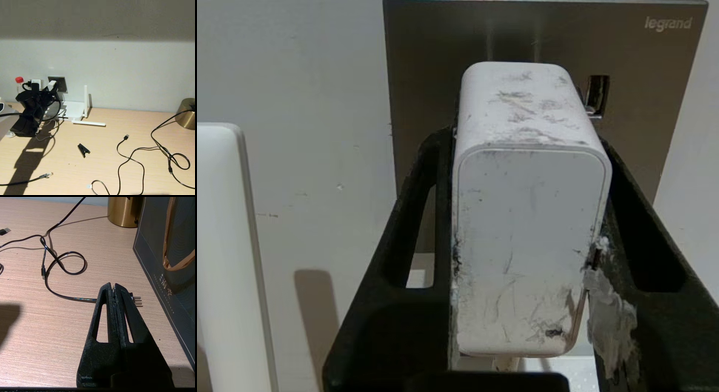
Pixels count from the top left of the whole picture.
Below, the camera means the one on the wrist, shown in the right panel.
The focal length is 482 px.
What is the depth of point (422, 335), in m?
0.072
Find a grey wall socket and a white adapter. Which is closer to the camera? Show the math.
Grey wall socket: pixel (545, 33), depth: about 13.4 cm
White adapter: pixel (527, 219), depth: about 9.5 cm
Comparison: 9.5 < 13.4
Closer to the camera: white adapter
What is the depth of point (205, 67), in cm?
14.5
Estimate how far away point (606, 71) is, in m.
0.141
